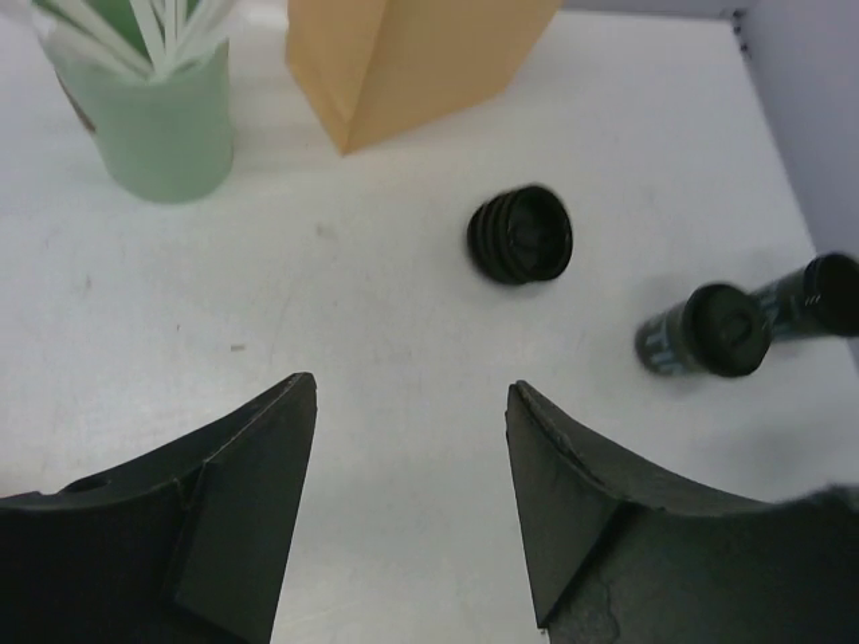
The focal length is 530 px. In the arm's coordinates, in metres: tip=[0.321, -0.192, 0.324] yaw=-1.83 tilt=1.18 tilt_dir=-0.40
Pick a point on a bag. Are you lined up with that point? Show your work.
Bag: pixel (380, 67)
Going straight down, the gripper lands at: (304, 445)
Error right in the image ~ 0.024 m
Error up in the image ~ 0.274 m
Image right, in the arm's axes = (cos(yaw), sin(yaw)) = (cos(-1.83), sin(-1.83)) = (-0.256, -0.967)
Image up, in the arm's axes = (-sin(yaw), cos(yaw)) = (0.967, -0.256)
Move = error right * image right + error up * image up = 0.024 * (-0.256, -0.967) + 0.274 * (0.967, -0.256) = (0.259, -0.093) m
Goal = tip + move = (0.321, -0.192) + (0.259, -0.093) = (0.580, -0.285) m
Distance to move = sqrt(0.259**2 + (-0.093)**2) = 0.275 m
Lined up (within 0.02 m)? 0.275 >= 0.02, so no
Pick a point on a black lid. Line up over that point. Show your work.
Black lid: pixel (726, 322)
Going straight down, the gripper lands at: (304, 445)
Error right in the image ~ 0.347 m
Error up in the image ~ 0.110 m
Image right, in the arm's axes = (cos(yaw), sin(yaw)) = (cos(-1.83), sin(-1.83)) = (-0.256, -0.967)
Image up, in the arm's axes = (-sin(yaw), cos(yaw)) = (0.967, -0.256)
Move = error right * image right + error up * image up = 0.347 * (-0.256, -0.967) + 0.110 * (0.967, -0.256) = (0.018, -0.364) m
Goal = tip + move = (0.321, -0.192) + (0.018, -0.364) = (0.339, -0.556) m
Distance to move = sqrt(0.018**2 + (-0.364)**2) = 0.364 m
Lined up to begin with (within 0.02 m)? 0.364 >= 0.02, so no
